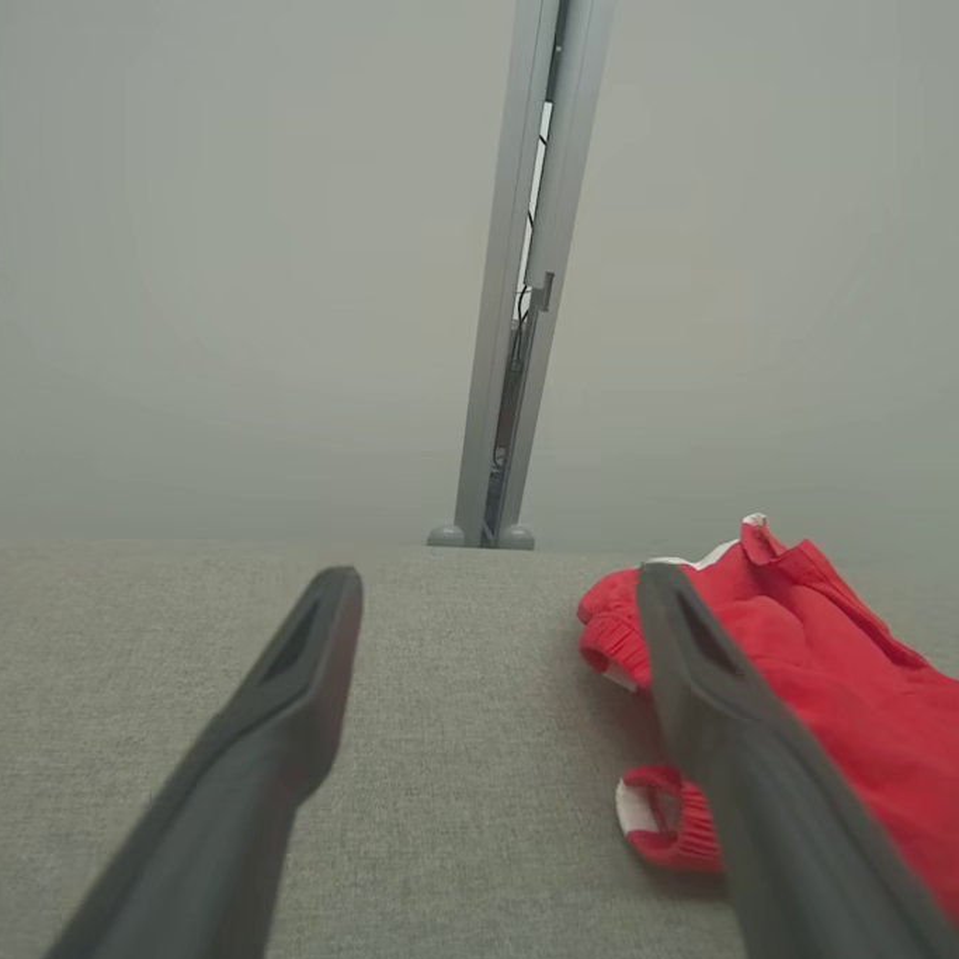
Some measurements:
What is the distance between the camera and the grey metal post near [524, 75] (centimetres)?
Looks like 53.8 cm.
